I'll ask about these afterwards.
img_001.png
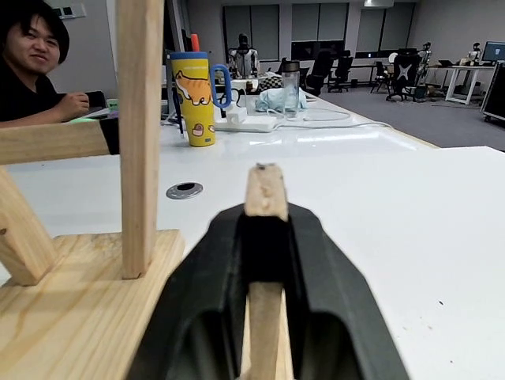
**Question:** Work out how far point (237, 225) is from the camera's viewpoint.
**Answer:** About 0.074 meters

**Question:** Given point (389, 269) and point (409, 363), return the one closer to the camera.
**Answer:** Point (409, 363)

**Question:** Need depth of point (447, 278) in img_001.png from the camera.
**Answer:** About 0.198 meters

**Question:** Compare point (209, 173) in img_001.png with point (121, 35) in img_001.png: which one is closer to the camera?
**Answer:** Point (121, 35) in img_001.png

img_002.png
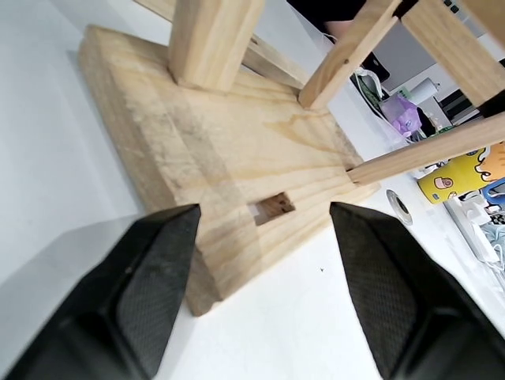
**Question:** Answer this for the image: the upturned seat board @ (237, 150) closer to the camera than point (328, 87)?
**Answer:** Yes

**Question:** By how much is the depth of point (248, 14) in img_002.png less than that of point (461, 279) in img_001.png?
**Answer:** 0.076 meters

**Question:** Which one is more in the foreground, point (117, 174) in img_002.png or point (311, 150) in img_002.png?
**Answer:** Point (117, 174) in img_002.png

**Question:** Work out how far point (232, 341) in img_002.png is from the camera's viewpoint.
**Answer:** About 0.106 meters

